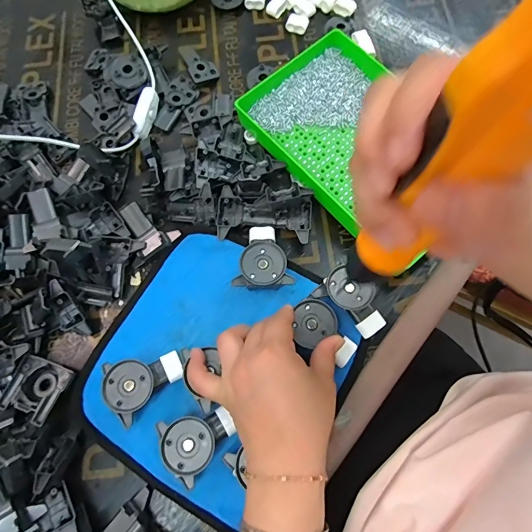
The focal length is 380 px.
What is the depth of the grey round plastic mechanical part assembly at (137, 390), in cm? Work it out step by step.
Edges: (116, 415), (187, 349)
Physical span ≈ 8.5 cm
Span in the image = √((187 − 116)² + (415 − 349)²) = 97 px
Distance = focal length × physical span ÷ span in the image = 380 × 8.5 ÷ 97 = 33.3 cm
